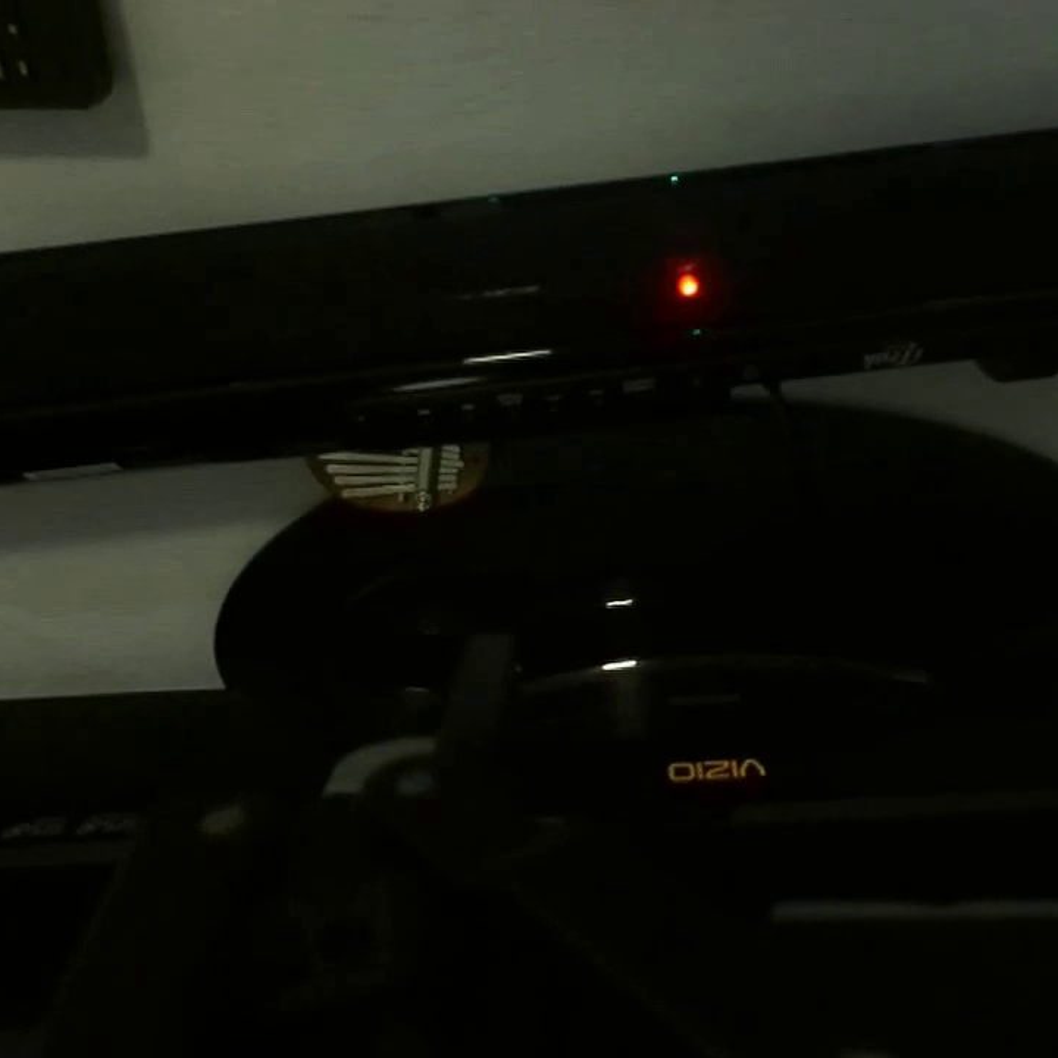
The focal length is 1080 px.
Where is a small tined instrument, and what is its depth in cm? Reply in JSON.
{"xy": [407, 476], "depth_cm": 40.2}
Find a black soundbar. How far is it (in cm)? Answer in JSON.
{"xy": [252, 318], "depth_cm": 32.9}
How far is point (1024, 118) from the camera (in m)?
0.356
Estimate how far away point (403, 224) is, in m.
0.336
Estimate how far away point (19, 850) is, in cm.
36.1
